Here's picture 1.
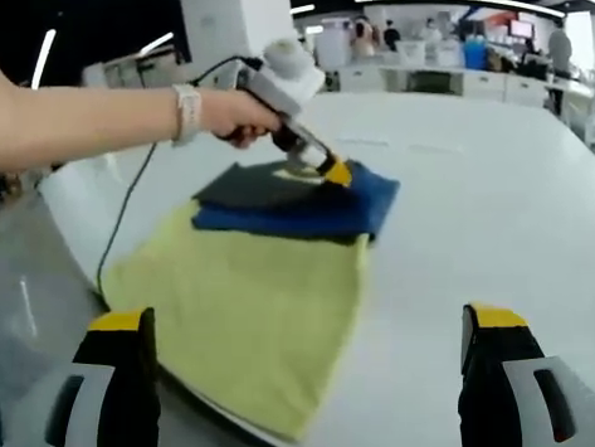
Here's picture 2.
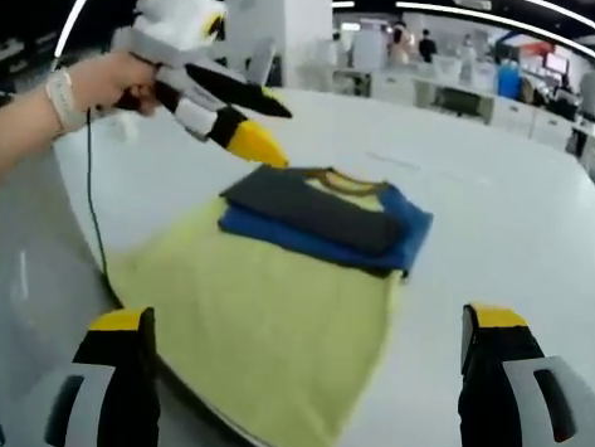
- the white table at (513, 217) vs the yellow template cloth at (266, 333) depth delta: 12cm.
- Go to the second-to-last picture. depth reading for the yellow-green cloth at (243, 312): 27cm.
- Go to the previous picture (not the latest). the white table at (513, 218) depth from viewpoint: 29cm.
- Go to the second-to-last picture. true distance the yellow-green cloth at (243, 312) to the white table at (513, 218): 37cm.
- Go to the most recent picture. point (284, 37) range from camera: 241cm.
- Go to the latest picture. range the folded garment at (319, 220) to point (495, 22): 883cm.
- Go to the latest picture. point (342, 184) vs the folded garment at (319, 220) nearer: The folded garment at (319, 220).
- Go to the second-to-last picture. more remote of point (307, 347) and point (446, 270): Point (446, 270).
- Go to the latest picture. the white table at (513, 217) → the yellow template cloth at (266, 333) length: 47cm.
